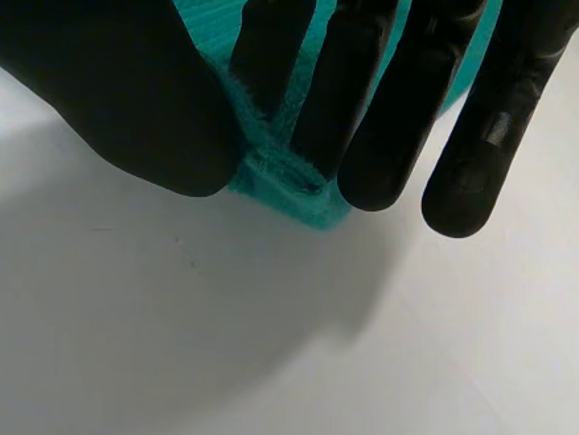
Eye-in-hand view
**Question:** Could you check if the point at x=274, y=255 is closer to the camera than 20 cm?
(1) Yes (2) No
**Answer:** 1

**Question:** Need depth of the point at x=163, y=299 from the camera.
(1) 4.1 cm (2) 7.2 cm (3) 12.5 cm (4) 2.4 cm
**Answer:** 3

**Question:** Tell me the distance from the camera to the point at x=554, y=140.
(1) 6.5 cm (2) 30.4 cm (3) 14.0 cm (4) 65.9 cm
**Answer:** 2

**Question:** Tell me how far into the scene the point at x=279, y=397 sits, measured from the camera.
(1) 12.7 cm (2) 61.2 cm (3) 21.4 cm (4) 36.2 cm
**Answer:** 1

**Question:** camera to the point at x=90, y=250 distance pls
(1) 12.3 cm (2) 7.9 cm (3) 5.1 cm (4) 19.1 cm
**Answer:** 1

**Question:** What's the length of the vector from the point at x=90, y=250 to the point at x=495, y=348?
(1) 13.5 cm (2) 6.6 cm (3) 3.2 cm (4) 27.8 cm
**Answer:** 1

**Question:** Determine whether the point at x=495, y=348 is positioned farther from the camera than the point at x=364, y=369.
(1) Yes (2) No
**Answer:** 1

